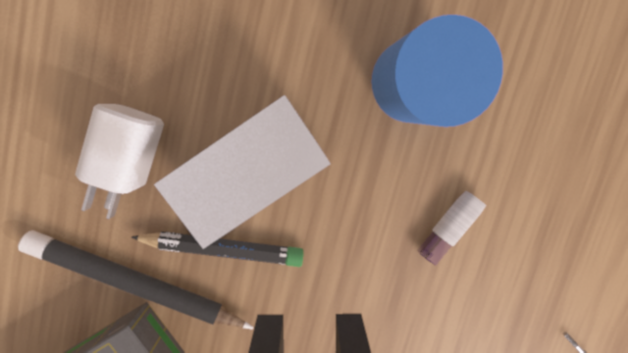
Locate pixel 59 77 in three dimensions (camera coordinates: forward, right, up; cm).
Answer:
(21.3, -13.7, 5.3)

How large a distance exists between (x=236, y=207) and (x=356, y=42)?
0.110 meters

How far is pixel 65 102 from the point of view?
0.215 m

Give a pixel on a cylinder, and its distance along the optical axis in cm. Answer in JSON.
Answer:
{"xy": [440, 73], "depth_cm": 16.6}

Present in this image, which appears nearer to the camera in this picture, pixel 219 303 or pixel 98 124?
pixel 98 124

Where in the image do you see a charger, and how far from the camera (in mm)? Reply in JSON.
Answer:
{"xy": [117, 152], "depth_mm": 188}

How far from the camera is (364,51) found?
0.217 meters

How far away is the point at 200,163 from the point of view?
185 millimetres

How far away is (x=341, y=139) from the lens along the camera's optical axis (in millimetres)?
225

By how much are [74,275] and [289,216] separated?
5.16 inches

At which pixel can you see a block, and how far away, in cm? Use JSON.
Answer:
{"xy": [243, 173], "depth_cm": 18.6}

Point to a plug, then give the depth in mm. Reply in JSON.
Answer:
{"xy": [451, 227], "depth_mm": 223}

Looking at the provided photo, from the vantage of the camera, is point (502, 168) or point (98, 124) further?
point (502, 168)

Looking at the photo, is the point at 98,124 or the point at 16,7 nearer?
the point at 98,124

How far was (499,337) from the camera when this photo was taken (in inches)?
9.81

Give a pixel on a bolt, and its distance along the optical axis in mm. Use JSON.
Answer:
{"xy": [574, 343], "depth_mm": 248}

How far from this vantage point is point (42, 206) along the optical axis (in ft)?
0.736

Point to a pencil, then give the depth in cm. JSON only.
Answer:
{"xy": [225, 248], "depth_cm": 22.2}

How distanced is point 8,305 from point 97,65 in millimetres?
152

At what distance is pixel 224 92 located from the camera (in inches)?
8.57

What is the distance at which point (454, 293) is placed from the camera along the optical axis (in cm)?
24.3

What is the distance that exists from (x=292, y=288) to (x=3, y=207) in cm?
17.1

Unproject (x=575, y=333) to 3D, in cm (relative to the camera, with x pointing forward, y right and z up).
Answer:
(25.1, 16.6, -10.0)
